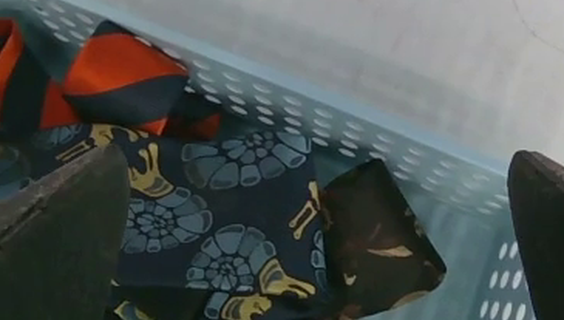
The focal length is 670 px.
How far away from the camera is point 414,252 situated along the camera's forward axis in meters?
0.31

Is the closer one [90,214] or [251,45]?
[90,214]

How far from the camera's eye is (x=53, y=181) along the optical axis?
124 mm

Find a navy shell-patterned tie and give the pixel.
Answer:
(227,258)

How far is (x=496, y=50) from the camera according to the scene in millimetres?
367

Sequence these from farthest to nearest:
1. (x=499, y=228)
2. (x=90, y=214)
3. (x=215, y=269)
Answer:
(x=499, y=228)
(x=215, y=269)
(x=90, y=214)

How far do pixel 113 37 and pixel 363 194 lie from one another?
0.13 metres

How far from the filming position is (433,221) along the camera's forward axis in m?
0.35

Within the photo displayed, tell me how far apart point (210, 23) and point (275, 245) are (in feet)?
0.51

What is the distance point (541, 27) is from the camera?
36.8 cm

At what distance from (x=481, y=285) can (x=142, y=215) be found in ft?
0.57

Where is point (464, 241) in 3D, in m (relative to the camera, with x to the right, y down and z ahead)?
(0.095, 0.042, 0.346)

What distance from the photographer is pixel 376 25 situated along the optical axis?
1.223 feet

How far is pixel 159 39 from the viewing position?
29.0 cm

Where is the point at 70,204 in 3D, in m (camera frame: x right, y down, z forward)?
(-0.037, 0.008, 0.122)

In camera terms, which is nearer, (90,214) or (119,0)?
(90,214)

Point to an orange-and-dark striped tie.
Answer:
(19,88)

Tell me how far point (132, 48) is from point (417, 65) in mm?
162

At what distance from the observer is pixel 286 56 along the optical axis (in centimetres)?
37.2
